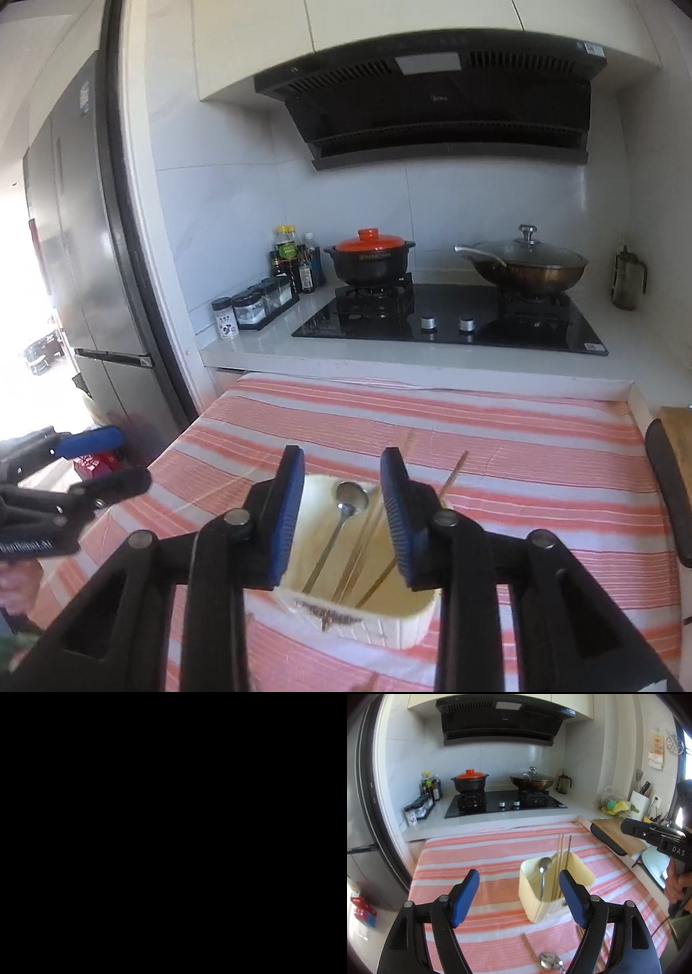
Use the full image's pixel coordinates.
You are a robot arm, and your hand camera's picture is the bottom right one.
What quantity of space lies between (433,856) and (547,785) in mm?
777

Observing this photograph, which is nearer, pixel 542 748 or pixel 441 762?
pixel 441 762

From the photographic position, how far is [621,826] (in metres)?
0.14

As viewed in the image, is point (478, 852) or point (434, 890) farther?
point (478, 852)

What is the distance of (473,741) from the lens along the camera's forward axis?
762 mm

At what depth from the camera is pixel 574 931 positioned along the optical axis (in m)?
0.27

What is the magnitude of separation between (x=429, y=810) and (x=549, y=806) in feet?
2.54

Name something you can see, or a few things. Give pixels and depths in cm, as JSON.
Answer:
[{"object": "lidded wok", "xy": [532, 780], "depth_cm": 74.8}, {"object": "metal spoon", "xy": [544, 866], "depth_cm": 31.9}, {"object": "black hob", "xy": [507, 804], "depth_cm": 79.9}, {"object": "red-lidded pot", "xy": [470, 780], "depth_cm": 69.4}, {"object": "cream utensil holder", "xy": [537, 907], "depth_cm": 24.6}, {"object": "red-striped cloth", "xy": [476, 849], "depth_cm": 52.7}]

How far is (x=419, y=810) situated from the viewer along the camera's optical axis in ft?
1.92

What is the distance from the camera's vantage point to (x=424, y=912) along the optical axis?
0.06 meters

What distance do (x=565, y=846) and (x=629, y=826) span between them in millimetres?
449

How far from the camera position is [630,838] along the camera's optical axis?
524 mm

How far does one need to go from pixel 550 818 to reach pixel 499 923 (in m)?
0.58

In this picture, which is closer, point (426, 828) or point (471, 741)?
point (426, 828)

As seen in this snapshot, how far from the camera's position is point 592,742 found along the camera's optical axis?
70.4 centimetres

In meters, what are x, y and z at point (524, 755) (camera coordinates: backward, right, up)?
(-0.999, 0.057, 0.707)

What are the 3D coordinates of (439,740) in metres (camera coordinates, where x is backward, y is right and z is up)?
(-0.712, -0.624, 0.764)

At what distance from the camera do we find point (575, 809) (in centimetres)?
83.3
